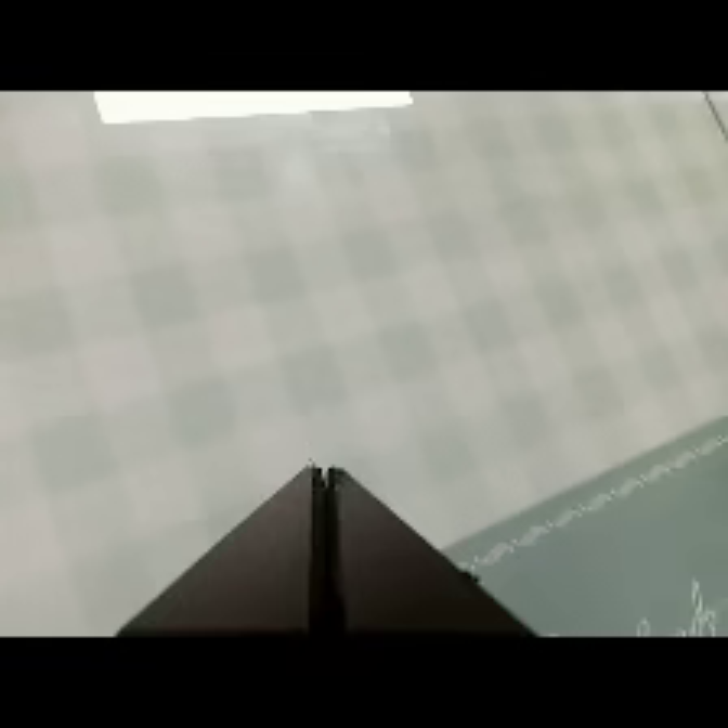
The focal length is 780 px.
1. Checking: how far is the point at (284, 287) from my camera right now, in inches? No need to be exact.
20 inches
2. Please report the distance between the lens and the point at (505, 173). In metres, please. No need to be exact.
0.62 metres
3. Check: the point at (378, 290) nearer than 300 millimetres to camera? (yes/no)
No
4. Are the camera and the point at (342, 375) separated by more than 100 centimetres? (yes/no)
No
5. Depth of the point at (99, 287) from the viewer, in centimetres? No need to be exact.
44 centimetres
